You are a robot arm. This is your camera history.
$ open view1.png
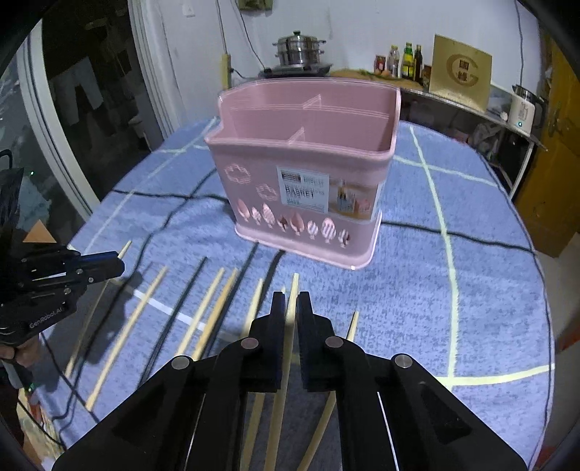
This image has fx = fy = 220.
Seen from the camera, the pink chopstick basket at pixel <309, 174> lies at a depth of 14.4 centimeters.
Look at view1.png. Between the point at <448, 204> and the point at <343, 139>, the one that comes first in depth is the point at <343, 139>.
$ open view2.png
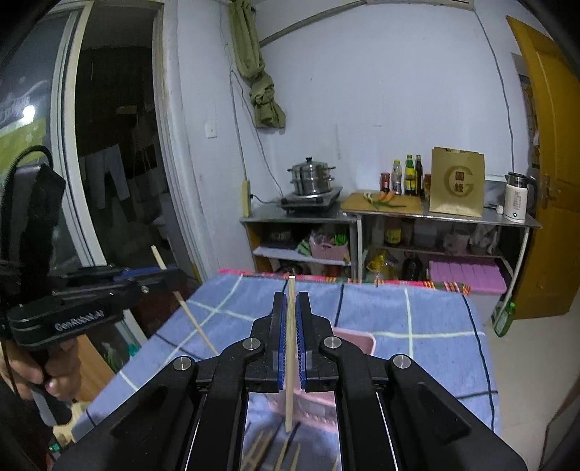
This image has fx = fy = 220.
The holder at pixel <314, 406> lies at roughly 22.4 centimeters from the camera.
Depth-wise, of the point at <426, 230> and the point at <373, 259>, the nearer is the point at <426, 230>.
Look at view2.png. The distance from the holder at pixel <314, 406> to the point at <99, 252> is 103.4 centimeters.
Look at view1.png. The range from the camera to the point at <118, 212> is 30.3 centimeters.
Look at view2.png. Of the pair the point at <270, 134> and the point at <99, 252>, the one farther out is the point at <270, 134>.
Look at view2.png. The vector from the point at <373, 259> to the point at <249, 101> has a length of 143.4 centimeters.
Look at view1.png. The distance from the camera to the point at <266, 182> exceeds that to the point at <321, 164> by 3.4 centimeters.
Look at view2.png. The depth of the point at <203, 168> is 113.7 centimeters.
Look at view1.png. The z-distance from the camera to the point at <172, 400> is 4.8 centimeters.
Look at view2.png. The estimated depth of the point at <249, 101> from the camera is 137.2 centimeters.
